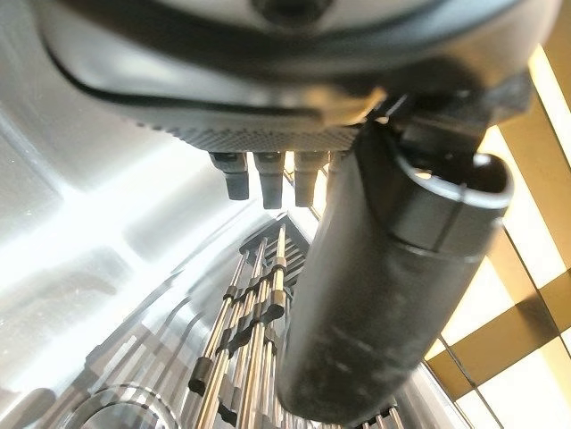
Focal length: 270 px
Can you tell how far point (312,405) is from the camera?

The camera is 7.4cm from point (312,405).

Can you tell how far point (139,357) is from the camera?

The camera is 27.0cm from point (139,357).

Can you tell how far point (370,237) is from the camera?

The camera is 5.0cm from point (370,237).

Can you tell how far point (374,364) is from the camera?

The camera is 6.1cm from point (374,364).

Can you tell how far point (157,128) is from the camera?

The camera is 6.8cm from point (157,128).

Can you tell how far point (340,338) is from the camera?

The camera is 6.1cm from point (340,338).

